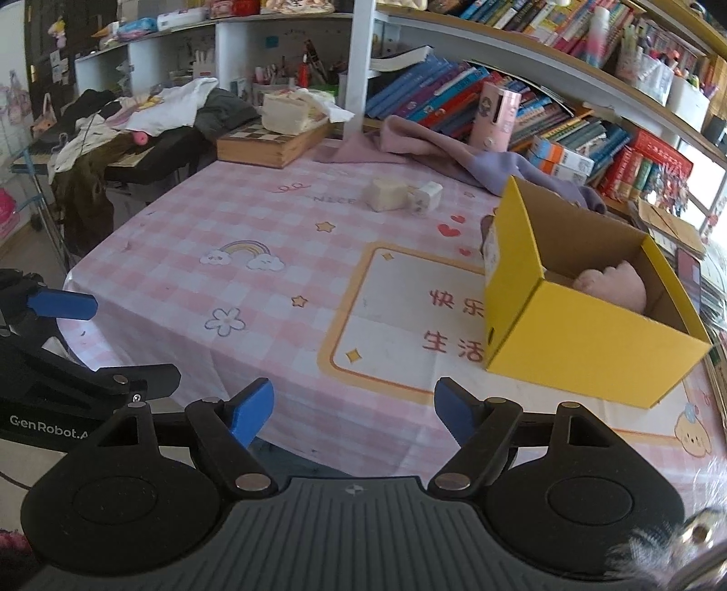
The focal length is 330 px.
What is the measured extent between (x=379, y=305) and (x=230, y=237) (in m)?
0.212

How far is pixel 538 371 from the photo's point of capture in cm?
28.1

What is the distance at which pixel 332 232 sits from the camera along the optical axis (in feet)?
1.435

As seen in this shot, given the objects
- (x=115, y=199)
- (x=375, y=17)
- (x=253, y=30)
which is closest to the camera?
(x=375, y=17)

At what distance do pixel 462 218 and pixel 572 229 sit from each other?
178 mm

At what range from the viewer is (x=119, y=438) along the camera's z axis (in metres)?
0.065

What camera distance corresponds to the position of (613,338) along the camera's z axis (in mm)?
227

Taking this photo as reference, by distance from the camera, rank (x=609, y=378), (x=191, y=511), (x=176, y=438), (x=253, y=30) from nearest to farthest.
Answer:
(x=191, y=511) → (x=176, y=438) → (x=609, y=378) → (x=253, y=30)

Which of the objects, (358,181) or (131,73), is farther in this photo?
(131,73)

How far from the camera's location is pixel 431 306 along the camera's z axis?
0.357 meters

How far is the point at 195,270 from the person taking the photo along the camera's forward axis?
14.30 inches

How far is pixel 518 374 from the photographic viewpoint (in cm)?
29.2

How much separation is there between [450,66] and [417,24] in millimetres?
138

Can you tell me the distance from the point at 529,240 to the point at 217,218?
1.280 feet

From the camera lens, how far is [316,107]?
0.534 meters

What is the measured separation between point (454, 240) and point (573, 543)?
45.1 cm

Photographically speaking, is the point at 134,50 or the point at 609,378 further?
the point at 134,50

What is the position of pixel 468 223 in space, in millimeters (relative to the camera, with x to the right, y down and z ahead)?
(181, -121, 493)

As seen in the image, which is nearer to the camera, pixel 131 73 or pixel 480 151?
pixel 480 151

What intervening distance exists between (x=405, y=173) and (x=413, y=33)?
0.503m

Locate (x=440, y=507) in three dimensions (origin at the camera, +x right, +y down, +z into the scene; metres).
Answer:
(0.015, 0.034, 0.048)

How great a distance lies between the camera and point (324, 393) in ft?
0.900

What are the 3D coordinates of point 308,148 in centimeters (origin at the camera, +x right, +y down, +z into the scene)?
(-8.8, -31.8, 65.0)
